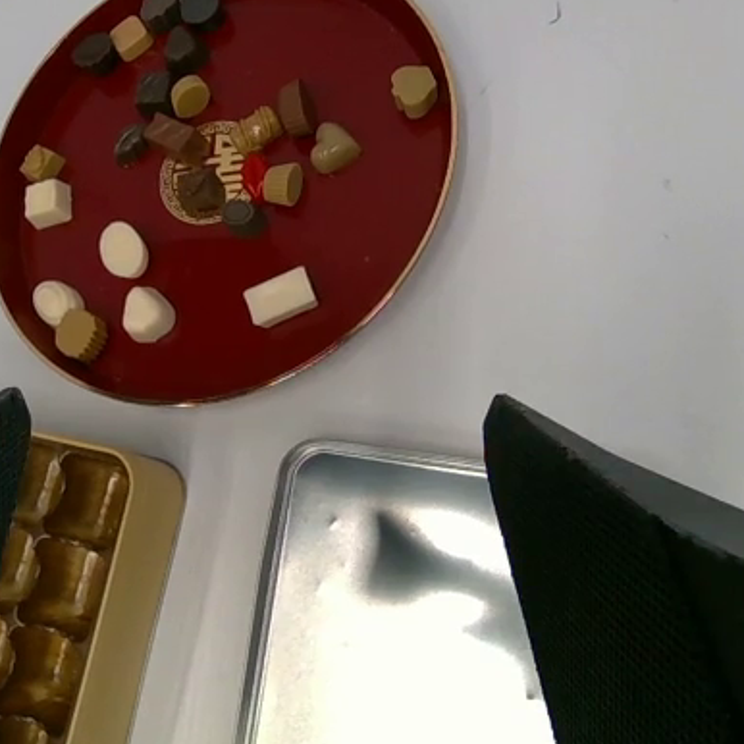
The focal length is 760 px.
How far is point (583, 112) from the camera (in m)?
0.401
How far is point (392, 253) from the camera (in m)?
0.409
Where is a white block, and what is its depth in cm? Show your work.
Position in the image: (278, 299)
Edges: (250, 311), (310, 285)
Apparent size = √((310 − 250)² + (311 − 285)²) = 65 px
Actual size ≈ 3.6 cm
Depth = focal length × actual size / apparent size = 760 × 3.6 / 65 = 42.1 cm
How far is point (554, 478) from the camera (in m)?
0.114
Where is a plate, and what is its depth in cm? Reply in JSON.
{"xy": [317, 16], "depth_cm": 47.5}
